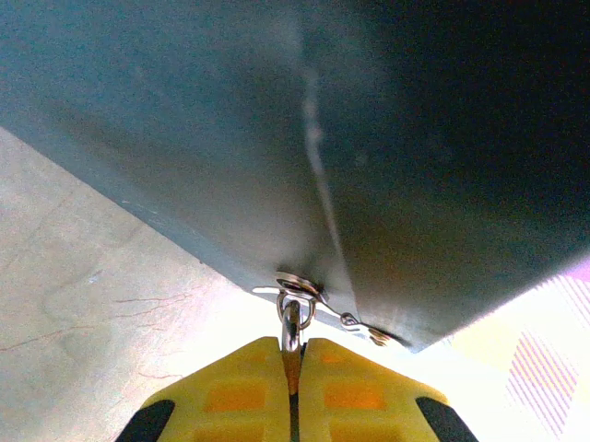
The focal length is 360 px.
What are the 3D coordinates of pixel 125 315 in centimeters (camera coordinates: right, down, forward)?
(-4.4, 2.5, 9.7)

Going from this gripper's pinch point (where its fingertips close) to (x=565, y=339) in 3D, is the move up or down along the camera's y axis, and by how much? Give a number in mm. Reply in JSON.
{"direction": "down", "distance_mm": 146}

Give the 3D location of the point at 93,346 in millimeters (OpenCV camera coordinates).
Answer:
(-49, 31, 90)

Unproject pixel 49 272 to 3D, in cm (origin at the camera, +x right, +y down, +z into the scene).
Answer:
(-4.9, 1.0, 7.3)

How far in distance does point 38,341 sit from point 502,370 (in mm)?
663

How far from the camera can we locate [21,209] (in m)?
0.064

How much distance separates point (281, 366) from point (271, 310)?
0.440 feet

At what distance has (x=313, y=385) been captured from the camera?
67 mm

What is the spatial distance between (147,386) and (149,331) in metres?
0.022

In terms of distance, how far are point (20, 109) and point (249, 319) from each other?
0.143 meters

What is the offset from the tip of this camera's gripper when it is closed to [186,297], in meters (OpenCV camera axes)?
(-0.036, -0.010, 0.029)

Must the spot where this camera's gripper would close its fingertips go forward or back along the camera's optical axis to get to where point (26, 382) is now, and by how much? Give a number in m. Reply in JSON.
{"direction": "back", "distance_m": 0.017}

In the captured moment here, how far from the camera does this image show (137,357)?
107mm

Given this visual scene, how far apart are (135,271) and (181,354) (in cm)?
4.9

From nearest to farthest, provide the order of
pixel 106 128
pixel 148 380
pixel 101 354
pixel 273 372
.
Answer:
pixel 106 128 → pixel 273 372 → pixel 101 354 → pixel 148 380

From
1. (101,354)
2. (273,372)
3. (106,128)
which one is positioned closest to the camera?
(106,128)

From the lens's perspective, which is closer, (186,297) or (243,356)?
(243,356)

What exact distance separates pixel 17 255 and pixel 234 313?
0.345 ft

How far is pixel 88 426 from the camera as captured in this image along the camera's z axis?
96 mm

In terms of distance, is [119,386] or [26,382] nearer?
[26,382]

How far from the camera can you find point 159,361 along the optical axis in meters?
0.119

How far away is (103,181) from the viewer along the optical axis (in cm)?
7.2

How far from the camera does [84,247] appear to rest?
0.079 metres

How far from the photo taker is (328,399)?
0.066 m

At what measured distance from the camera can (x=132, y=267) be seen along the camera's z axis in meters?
0.094

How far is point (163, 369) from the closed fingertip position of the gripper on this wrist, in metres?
0.054

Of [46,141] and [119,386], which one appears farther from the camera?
[119,386]
